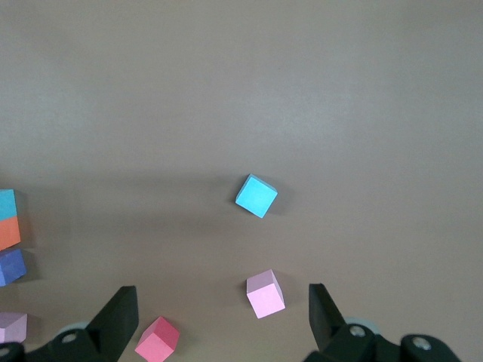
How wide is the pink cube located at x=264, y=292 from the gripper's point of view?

About 2.5 in.

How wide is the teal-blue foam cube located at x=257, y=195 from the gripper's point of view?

About 2.4 in.

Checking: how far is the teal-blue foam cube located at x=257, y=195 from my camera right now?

About 21.9 in.

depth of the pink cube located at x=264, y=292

About 22.8 in.

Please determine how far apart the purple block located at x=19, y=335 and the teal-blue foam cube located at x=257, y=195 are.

About 23.9 in.

